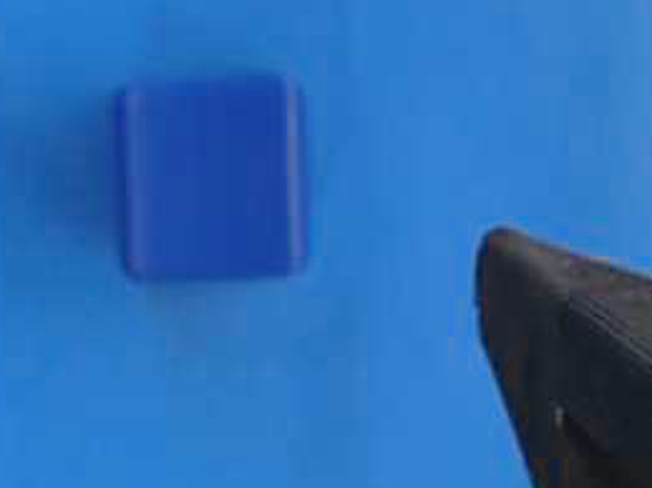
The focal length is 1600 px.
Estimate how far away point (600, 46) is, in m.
0.367
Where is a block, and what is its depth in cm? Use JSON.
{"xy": [210, 147], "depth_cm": 32.5}
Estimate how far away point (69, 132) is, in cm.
36.7
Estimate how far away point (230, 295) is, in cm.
37.1
